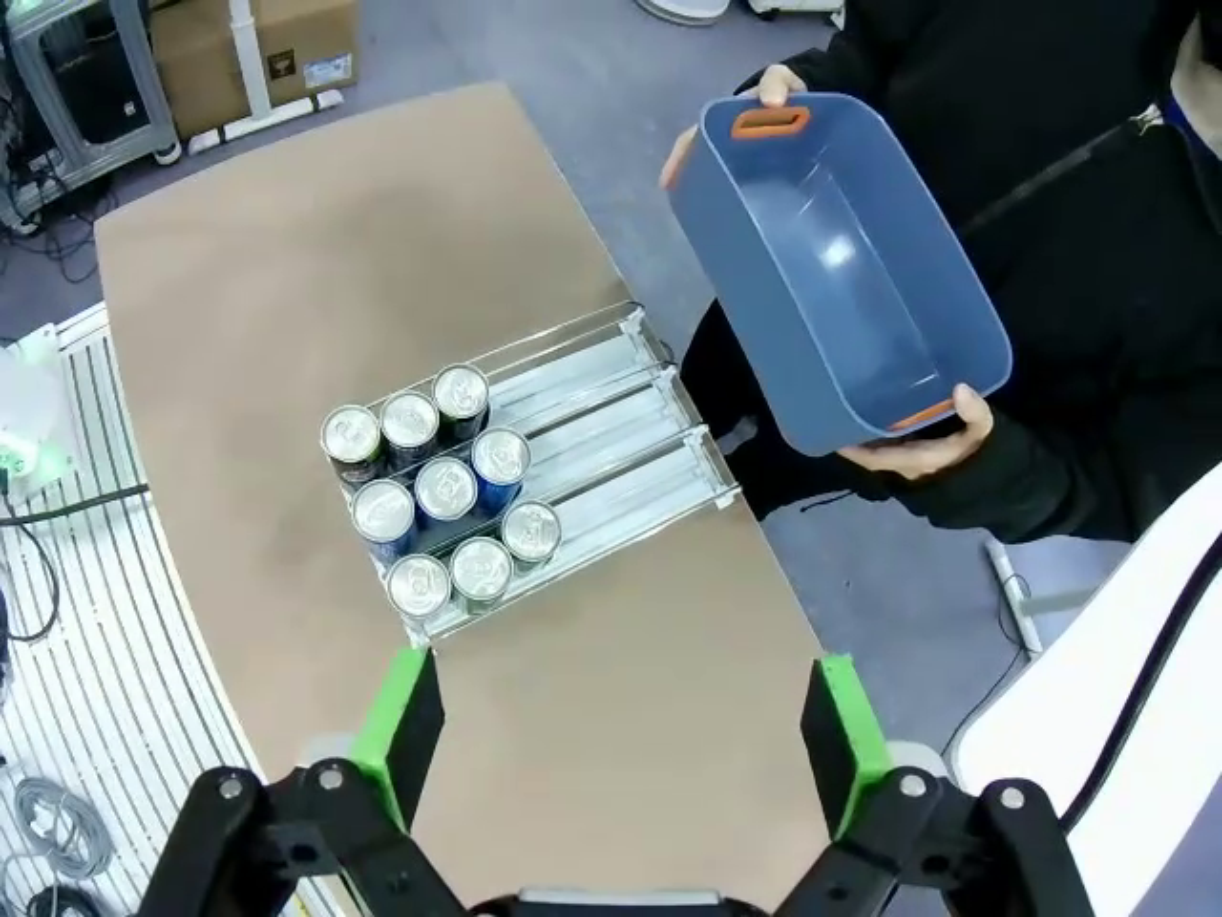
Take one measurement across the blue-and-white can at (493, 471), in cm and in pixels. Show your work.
Actual size ≈ 4.5 cm
Edge pixels: (474, 471), (527, 471)
Size in the image = 527 - 474 = 53 px
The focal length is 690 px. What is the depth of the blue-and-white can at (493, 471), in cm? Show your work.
Distance = focal length · actual size / size in the image = 690 · 4.5 / 53 = 58.6 cm
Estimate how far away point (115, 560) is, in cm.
69.9
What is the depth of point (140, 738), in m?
0.654
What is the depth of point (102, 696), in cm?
65.3
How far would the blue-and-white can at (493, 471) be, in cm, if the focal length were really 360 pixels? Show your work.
Distance = focal length · actual size / size in the image = 360 · 4.5 / 53 = 30.6 cm
